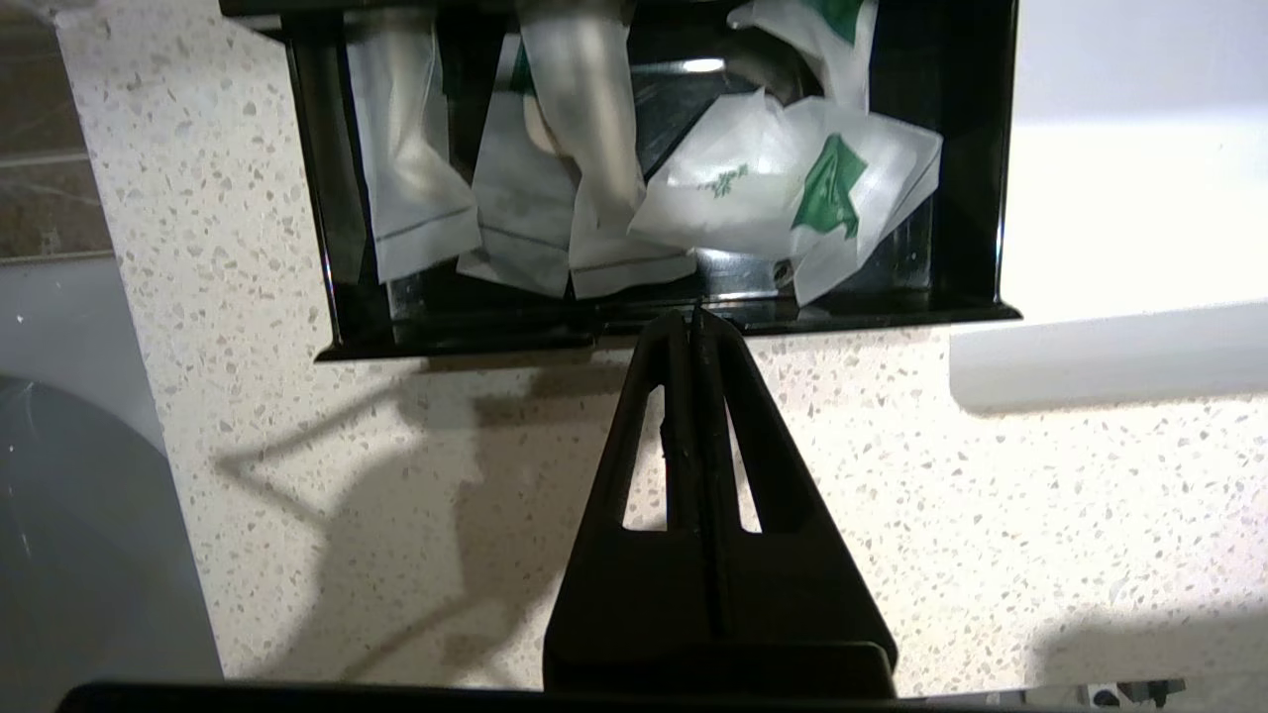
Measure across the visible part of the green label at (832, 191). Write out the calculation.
True size: about 2.7 cm
Edge pixels: (823, 232), (843, 143)
Size in the image = sqrt((843 - 823)^2 + (232 - 143)^2) = 91 px
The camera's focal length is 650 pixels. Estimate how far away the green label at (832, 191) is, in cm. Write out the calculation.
Depth = focal length * true size / size in the image = 650 * 2.7 / 91 = 19.3 cm
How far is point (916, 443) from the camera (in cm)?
25.9
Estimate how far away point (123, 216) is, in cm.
24.2
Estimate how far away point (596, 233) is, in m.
0.21
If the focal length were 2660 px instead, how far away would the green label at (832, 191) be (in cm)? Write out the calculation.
Depth = focal length * true size / size in the image = 2660 * 2.7 / 91 = 78.9 cm
